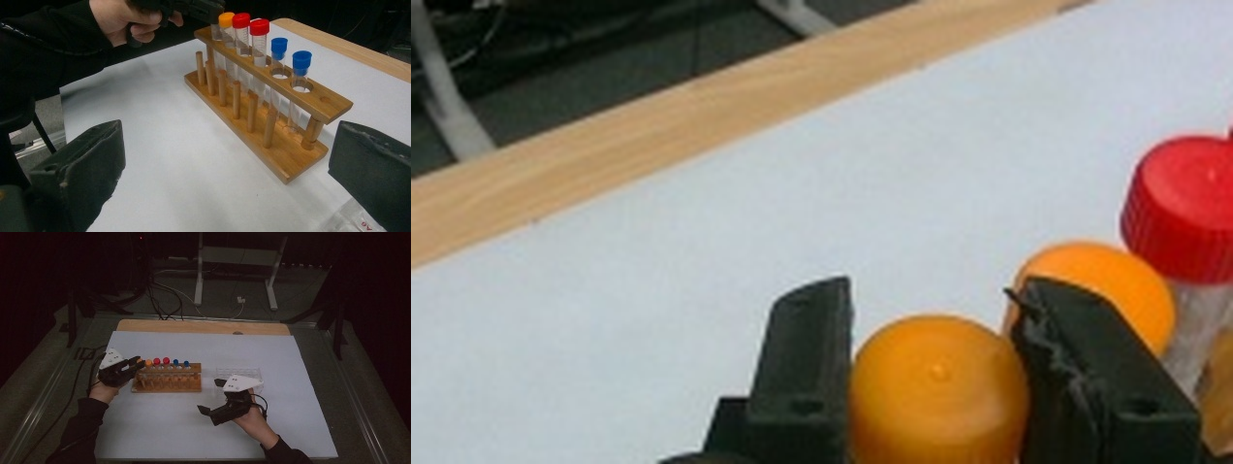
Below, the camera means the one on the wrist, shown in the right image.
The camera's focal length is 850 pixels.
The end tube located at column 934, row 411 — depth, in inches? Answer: 3.2 inches
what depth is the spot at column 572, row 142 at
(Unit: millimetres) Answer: 428 millimetres
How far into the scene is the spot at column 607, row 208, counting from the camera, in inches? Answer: 13.6 inches
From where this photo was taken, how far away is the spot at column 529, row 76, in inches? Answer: 72.0 inches
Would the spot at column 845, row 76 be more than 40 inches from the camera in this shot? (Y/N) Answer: N
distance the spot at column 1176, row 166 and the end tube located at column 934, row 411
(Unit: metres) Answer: 0.062 metres
